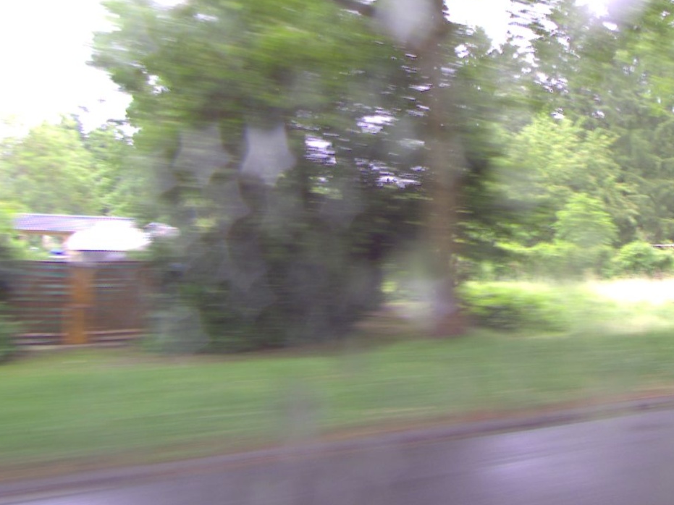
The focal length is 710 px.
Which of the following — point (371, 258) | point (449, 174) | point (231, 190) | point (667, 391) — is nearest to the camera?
point (667, 391)

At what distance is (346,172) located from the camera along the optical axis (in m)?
19.7

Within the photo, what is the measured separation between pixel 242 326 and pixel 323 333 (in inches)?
89.6

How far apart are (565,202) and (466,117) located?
2925 centimetres

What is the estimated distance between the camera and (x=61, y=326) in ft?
58.2

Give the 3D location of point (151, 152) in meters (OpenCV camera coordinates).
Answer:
(-3.97, -2.09, 15.99)

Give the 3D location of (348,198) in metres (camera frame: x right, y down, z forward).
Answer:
(0.30, -1.26, 17.36)

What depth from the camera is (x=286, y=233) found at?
1658cm

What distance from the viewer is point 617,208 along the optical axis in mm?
45097

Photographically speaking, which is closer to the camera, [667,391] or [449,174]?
[667,391]

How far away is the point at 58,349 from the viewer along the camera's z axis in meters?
16.9

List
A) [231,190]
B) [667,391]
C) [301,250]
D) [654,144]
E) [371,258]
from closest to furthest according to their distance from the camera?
[667,391] < [231,190] < [301,250] < [371,258] < [654,144]

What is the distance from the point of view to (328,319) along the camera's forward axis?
1889cm

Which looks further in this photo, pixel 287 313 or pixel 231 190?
pixel 287 313

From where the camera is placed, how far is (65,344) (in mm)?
17403

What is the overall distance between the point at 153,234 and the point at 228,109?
12.0ft

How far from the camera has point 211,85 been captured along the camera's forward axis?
17357mm

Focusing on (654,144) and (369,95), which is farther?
(654,144)

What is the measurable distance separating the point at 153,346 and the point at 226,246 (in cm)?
281

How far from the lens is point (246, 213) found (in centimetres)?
1811

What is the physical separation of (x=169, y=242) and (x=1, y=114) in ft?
119

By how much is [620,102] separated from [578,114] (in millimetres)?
3091

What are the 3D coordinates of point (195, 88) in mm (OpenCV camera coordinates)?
(-3247, -3674, 17013)
